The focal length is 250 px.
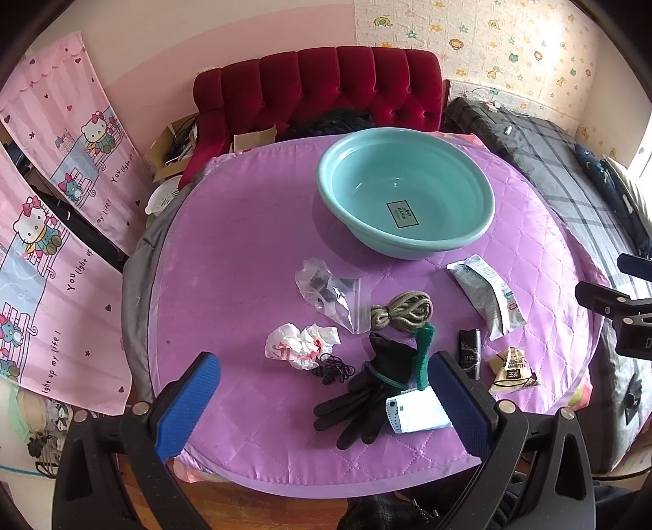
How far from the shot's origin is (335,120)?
35.73 inches

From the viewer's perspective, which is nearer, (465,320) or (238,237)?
(465,320)

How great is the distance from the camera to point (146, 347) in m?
0.324

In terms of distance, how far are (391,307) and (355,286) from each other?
0.064m

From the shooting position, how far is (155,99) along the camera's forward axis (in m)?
0.889

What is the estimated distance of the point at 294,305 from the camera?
350mm

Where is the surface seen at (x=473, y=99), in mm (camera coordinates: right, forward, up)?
(916, 994, 1101)

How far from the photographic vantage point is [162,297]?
366mm

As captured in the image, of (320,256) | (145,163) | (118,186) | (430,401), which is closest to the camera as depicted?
(430,401)

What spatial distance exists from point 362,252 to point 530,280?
0.993 feet

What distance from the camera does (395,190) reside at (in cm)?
43.0

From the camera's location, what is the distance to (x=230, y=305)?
0.355 metres

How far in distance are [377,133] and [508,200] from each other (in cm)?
30.4

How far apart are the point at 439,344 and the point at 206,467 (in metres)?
0.363

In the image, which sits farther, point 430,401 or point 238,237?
point 238,237

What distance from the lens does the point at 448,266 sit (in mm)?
340

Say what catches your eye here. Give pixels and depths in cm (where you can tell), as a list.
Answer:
- coiled cord (401, 314)
- black glove (363, 391): 26.5 cm
- crumpled white bag (300, 347): 27.9 cm
- empty teal basin (408, 204): 41.3 cm

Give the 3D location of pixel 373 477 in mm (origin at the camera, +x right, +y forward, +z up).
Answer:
(64, 236, -241)
